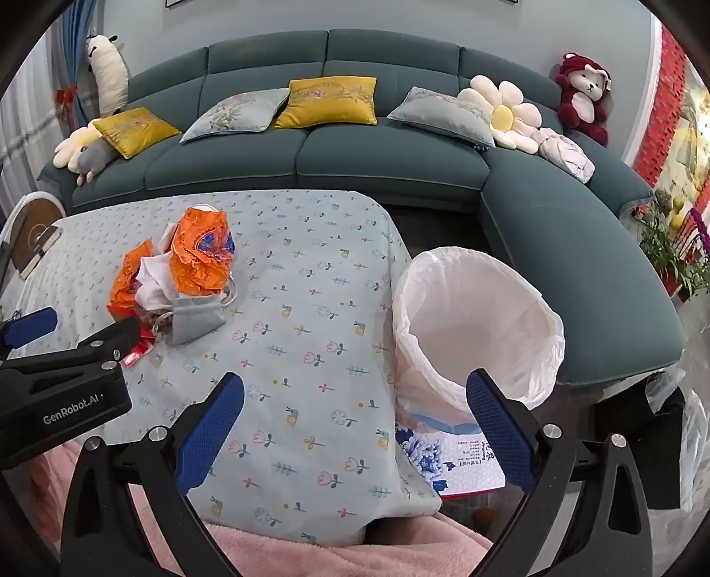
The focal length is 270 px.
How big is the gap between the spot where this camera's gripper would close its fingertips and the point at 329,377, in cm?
17.7

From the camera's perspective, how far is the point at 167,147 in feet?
3.100

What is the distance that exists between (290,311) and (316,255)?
0.359 feet

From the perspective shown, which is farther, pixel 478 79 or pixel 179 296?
pixel 478 79

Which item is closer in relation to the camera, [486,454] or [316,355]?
[316,355]

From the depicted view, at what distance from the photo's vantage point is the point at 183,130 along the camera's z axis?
113.8 cm

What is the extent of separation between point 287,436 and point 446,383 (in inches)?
6.71

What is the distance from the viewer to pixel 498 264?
0.394 meters

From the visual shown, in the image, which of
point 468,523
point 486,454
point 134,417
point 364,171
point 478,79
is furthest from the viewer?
point 478,79

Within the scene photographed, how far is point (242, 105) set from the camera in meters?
0.885

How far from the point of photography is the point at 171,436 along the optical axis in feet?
0.204

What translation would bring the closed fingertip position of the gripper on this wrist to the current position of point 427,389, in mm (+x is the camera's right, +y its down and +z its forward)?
(74, 59, 144)

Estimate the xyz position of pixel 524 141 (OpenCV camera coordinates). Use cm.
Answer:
(84.1, -78.9, 102.7)

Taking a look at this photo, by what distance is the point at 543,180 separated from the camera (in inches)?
31.52

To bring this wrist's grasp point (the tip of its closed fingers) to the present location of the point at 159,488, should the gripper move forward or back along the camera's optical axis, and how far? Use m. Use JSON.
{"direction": "back", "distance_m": 0.086}

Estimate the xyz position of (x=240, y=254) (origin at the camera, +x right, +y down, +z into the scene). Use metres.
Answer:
(-0.188, -0.073, 0.415)

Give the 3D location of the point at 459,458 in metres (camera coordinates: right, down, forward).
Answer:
(0.197, 0.306, 0.439)

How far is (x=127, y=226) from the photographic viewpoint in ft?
1.533

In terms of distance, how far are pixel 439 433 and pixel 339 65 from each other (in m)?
1.588

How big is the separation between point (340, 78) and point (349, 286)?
116.7 centimetres

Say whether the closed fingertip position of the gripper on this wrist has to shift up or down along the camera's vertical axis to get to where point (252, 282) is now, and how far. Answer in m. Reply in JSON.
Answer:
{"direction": "up", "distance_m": 0.061}

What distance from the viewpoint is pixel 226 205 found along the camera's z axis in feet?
1.669

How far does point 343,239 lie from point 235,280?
18.5cm

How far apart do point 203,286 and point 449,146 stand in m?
0.962

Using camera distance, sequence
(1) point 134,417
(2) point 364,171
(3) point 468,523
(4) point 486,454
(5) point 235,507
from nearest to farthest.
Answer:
(5) point 235,507, (1) point 134,417, (4) point 486,454, (3) point 468,523, (2) point 364,171

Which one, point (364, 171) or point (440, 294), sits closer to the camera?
point (440, 294)

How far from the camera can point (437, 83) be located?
1062mm
